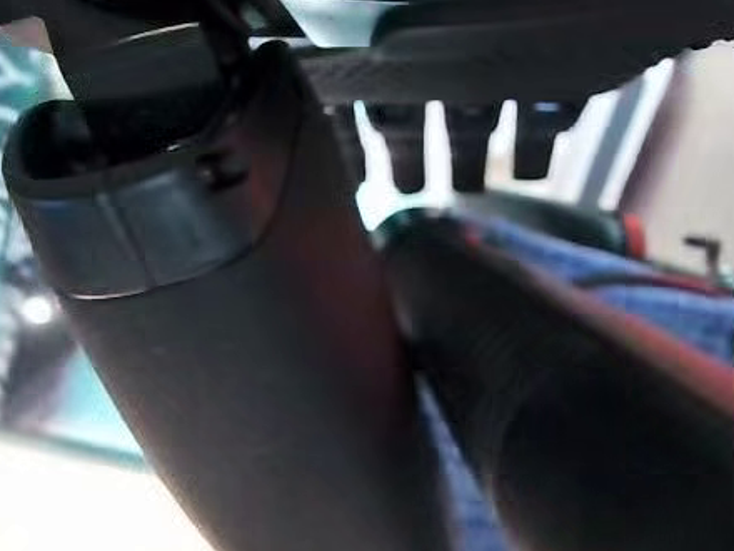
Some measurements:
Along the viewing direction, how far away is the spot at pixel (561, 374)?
2.4 in
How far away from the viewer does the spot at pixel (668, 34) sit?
2.3 in
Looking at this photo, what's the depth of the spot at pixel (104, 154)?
2.5 in
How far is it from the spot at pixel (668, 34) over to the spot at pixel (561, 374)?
1.7 in
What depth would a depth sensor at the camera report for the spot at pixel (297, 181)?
2.5 in
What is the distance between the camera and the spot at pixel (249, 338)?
2.5 in
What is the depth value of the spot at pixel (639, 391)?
2.2 in
